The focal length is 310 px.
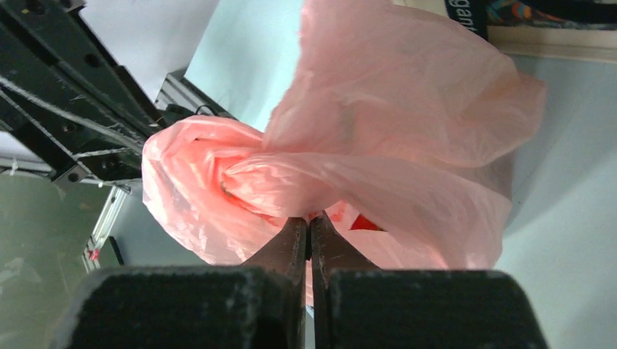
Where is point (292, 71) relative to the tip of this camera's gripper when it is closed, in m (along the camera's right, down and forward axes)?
(-0.031, -0.189, 0.367)

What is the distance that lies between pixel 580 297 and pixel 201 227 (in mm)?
328

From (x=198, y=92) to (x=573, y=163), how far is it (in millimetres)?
644

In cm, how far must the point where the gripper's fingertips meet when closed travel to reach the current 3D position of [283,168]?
3.8

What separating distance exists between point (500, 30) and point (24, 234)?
1.366m

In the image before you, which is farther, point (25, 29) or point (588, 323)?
point (588, 323)

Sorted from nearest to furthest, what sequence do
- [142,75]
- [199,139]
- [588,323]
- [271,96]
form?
[199,139]
[588,323]
[271,96]
[142,75]

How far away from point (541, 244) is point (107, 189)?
3.385 ft

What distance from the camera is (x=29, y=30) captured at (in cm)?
15.4

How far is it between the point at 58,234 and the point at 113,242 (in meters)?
0.493

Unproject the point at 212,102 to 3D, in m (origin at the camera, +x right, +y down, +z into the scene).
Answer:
(-0.200, -0.150, 0.634)

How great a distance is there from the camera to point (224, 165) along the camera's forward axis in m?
0.129

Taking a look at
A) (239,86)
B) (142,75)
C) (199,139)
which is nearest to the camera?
(199,139)

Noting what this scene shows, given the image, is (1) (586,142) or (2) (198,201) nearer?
(2) (198,201)

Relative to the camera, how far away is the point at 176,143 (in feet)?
0.445

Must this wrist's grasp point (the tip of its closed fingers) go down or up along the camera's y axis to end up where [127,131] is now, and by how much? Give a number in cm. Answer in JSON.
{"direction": "up", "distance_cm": 4.0}

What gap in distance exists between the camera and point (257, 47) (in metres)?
0.577

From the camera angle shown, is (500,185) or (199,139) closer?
(199,139)

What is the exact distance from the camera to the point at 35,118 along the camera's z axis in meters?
0.168

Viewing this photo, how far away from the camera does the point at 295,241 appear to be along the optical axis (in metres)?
0.099

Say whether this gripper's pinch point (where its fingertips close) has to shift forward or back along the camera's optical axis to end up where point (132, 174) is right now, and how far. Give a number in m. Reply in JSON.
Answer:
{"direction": "forward", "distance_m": 0.045}

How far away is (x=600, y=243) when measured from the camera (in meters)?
0.272

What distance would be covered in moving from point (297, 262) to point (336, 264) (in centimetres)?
1.1

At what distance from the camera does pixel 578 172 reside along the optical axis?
0.945 ft

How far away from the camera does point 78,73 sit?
16.3 cm

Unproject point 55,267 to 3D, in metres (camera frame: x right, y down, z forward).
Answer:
(-0.912, 0.326, 1.106)

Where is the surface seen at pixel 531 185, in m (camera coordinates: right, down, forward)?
(0.219, 0.009, 0.308)
